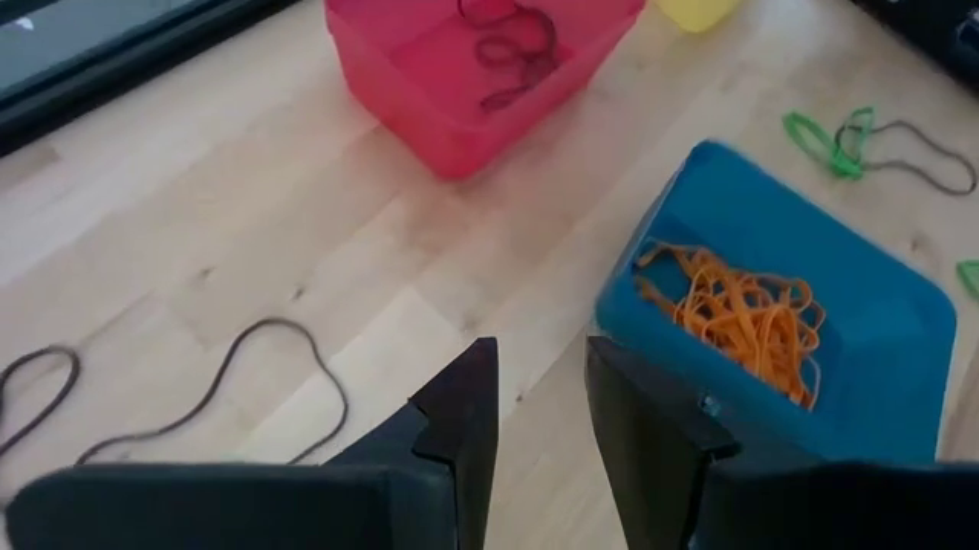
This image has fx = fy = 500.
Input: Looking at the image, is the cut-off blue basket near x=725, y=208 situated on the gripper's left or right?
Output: right
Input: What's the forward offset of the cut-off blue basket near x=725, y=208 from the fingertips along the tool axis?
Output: 8.9 in
